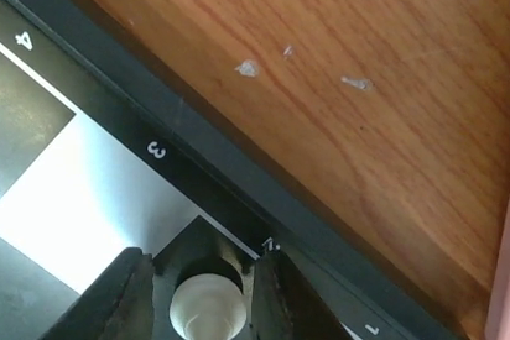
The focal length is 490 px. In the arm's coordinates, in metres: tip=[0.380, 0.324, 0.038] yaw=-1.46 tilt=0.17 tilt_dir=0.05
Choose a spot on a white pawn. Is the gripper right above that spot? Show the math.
White pawn: pixel (208, 306)
Going straight down, the gripper lands at: (207, 268)
Error right in the picture ≈ 0.000 m
Error up in the picture ≈ -0.005 m
Picture right, in the arm's axes = (cos(yaw), sin(yaw)) = (cos(-1.46), sin(-1.46)) = (0.111, -0.994)
Picture up, in the arm's axes = (-sin(yaw), cos(yaw)) = (0.994, 0.111)
Move = error right × picture right + error up × picture up = 0.000 × (0.111, -0.994) + (-0.005) × (0.994, 0.111) = (-0.005, -0.001) m
Goal = tip + move = (0.380, 0.324) + (-0.005, -0.001) = (0.375, 0.323) m
Distance to move = √((-0.005)² + (-0.001)²) = 0.005 m
Lined up (within 0.02 m)? 0.005 < 0.02, so yes
